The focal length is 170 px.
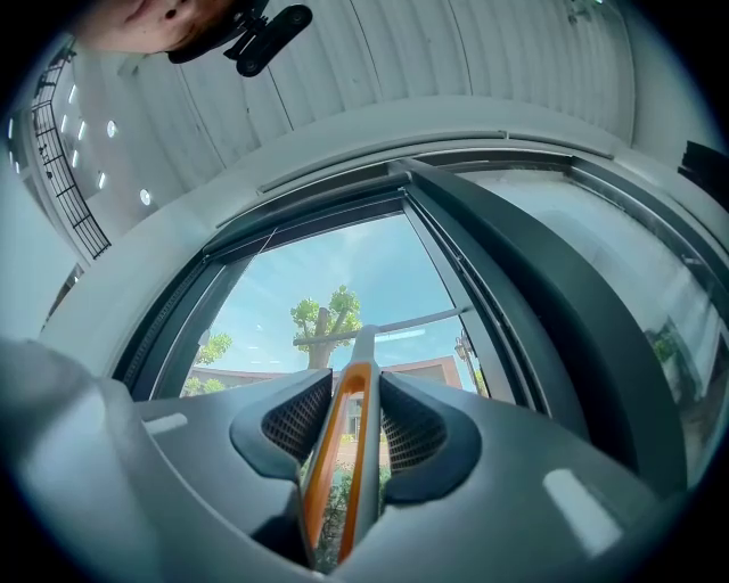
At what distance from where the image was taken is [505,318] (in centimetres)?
12.5

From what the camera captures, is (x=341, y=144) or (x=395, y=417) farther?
(x=341, y=144)

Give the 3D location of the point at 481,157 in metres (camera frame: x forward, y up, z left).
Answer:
(0.847, 0.881, -0.808)

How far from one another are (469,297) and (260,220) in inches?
25.01

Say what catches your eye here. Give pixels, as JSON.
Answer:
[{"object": "handle", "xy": [349, 456]}, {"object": "blade", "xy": [387, 329]}]

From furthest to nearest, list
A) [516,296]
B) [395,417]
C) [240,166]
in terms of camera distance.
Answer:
[240,166]
[516,296]
[395,417]

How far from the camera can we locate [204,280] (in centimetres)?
54.0

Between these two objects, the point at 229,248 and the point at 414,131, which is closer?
the point at 229,248

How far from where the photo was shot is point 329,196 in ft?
1.560

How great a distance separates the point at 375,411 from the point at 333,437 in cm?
2.6

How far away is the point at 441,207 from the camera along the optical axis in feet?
0.932

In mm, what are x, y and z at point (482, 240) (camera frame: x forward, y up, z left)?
(188, 61, -155)

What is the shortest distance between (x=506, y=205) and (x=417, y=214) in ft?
0.614

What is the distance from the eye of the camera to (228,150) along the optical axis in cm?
100.0

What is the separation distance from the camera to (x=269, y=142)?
970 millimetres

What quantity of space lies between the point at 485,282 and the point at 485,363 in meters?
0.090

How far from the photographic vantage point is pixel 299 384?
75 mm

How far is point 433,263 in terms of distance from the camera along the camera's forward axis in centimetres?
31.0
